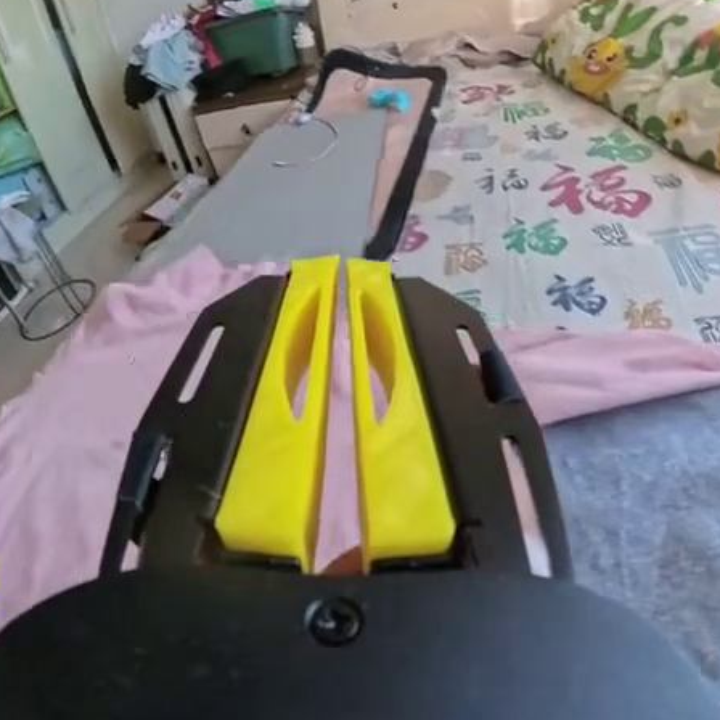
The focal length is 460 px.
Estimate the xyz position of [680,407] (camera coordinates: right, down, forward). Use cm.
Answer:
(31.3, 5.8, 39.0)

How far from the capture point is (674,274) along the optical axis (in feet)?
1.903

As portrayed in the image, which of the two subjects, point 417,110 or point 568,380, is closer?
point 568,380

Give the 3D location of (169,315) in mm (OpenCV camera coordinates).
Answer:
(-312, -65, 706)

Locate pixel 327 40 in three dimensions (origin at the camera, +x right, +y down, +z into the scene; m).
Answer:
(-0.147, -1.511, 1.827)

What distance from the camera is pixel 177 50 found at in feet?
5.499

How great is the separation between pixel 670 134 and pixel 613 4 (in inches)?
22.54

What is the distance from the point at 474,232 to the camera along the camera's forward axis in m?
0.758

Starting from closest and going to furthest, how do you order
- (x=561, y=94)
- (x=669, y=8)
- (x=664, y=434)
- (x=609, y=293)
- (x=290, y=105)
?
(x=664, y=434) → (x=609, y=293) → (x=669, y=8) → (x=561, y=94) → (x=290, y=105)

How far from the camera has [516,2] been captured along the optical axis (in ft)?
5.075

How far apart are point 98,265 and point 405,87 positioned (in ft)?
5.271

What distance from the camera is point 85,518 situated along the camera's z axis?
18.45 inches

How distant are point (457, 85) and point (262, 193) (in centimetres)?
86.3

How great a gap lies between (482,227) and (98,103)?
2.527m

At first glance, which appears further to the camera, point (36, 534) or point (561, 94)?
point (561, 94)

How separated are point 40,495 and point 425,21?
2.202m

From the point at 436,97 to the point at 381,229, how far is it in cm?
82.2

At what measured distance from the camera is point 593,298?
589mm

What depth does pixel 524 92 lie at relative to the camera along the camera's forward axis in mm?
1208

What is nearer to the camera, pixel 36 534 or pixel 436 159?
pixel 36 534

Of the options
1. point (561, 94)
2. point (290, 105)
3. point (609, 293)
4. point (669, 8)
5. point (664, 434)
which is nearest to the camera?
point (664, 434)

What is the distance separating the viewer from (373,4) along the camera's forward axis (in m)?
1.682

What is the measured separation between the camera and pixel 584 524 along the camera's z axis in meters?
0.366
